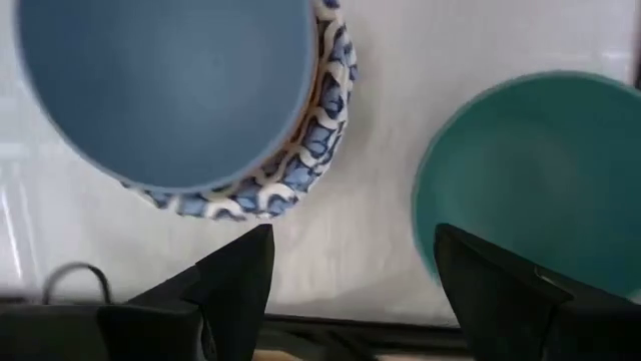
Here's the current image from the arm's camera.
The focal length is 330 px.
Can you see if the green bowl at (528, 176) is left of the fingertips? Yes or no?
No
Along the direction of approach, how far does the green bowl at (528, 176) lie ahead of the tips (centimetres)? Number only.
9.5
